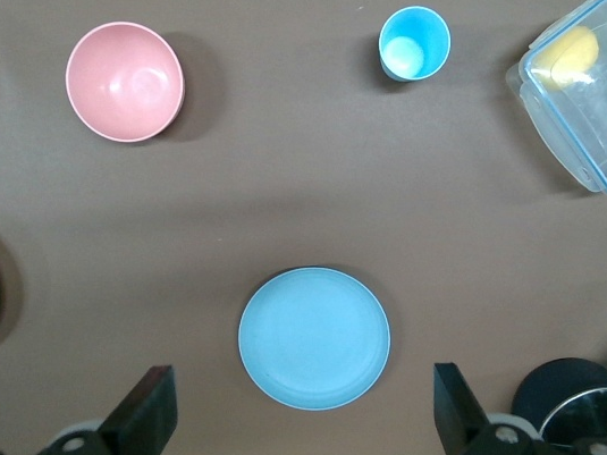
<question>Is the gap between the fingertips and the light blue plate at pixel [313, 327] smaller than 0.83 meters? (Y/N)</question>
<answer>Y</answer>
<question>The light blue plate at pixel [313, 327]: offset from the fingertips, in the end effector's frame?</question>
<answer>left by 0.015 meters, then down by 0.149 meters, then forward by 0.421 meters</answer>
